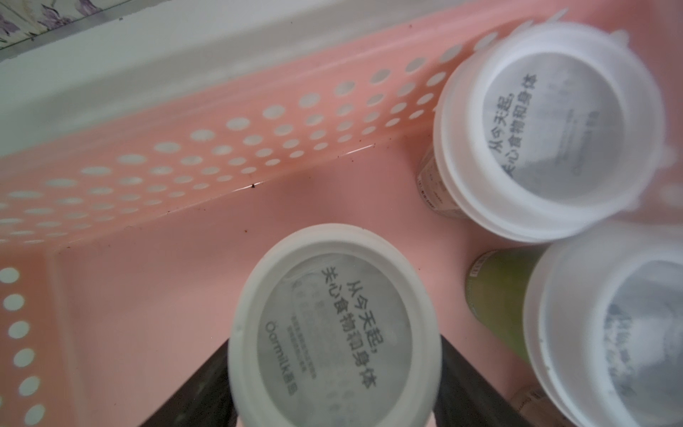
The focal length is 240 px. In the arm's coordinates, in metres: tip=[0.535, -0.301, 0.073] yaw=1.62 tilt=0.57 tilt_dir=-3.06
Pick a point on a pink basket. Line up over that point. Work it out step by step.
Pink basket: pixel (119, 301)
Spot straight below the gripper: (339, 305)
Gap right in the image ≈ -0.143 m
Gap up in the image ≈ 0.001 m
Image right, in the arm's axes = (cos(yaw), sin(yaw)) = (cos(1.62), sin(1.62)) = (-0.049, 0.999)
Image up, in the arm's axes = (-sin(yaw), cos(yaw)) = (-0.999, -0.049)
Move = gap right × image right + gap up × image up = -0.143 × (-0.049, 0.999) + 0.001 × (-0.999, -0.049) = (0.006, -0.143) m
Goal = tip + move = (0.535, -0.301) + (0.006, -0.143) = (0.541, -0.444) m
Length of the move = √(0.006² + (-0.143)²) = 0.143 m
Lined up to begin with (within 0.02 m)? 0.143 ≥ 0.02, so no
